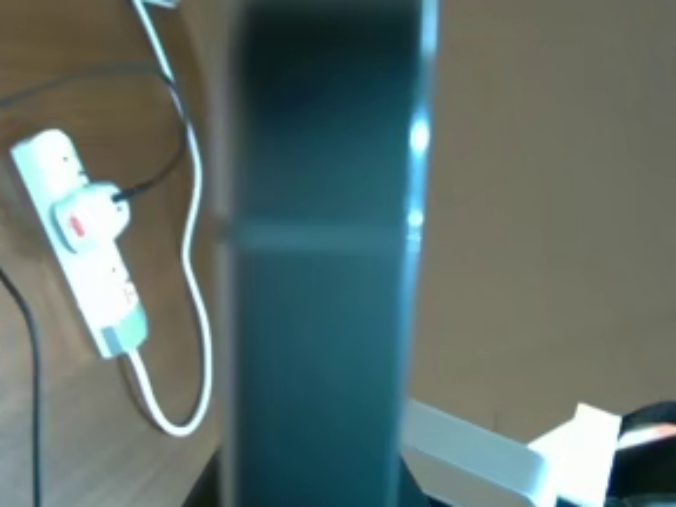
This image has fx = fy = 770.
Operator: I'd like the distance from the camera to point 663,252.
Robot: Point 663,252 sits about 97.0 cm away.
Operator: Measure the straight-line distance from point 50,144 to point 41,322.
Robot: Roughly 15.2 cm.
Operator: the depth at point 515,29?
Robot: Somewhere near 93.1 cm.
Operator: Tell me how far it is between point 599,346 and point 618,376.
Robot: approx 4.8 cm
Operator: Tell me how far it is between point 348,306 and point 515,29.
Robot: It's about 94.8 cm.
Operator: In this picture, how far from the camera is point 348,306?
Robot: 5.1 cm from the camera.
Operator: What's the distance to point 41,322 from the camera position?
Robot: The depth is 60.7 cm.
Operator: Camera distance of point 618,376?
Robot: I'd estimate 102.3 cm.
